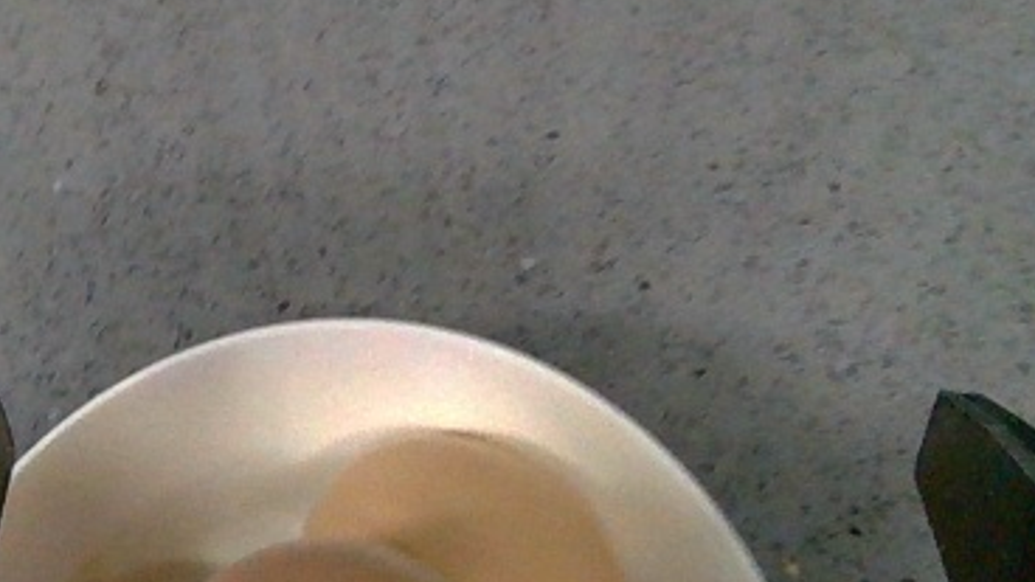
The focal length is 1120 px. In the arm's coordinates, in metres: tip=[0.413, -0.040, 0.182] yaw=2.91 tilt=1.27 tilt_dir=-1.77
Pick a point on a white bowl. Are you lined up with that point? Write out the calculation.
White bowl: pixel (201, 459)
Where the gripper would land if lowered straight down: (452, 552)
Error right in the image ≈ -0.039 m
Error up in the image ≈ 0.033 m
Image right, in the arm's axes = (cos(yaw), sin(yaw)) = (cos(2.91), sin(2.91)) = (-0.973, 0.230)
Image up, in the arm's axes = (-sin(yaw), cos(yaw)) = (-0.230, -0.973)
Move = error right * image right + error up * image up = -0.039 * (-0.973, 0.230) + 0.033 * (-0.230, -0.973) = (0.030, -0.041) m
New position = tip + move = (0.413, -0.040) + (0.030, -0.041) = (0.443, -0.081) m
Distance to move = sqrt(0.030^2 + (-0.041)^2) = 0.051 m
Lined up (within 0.02 m)? 0.051 >= 0.02, so no
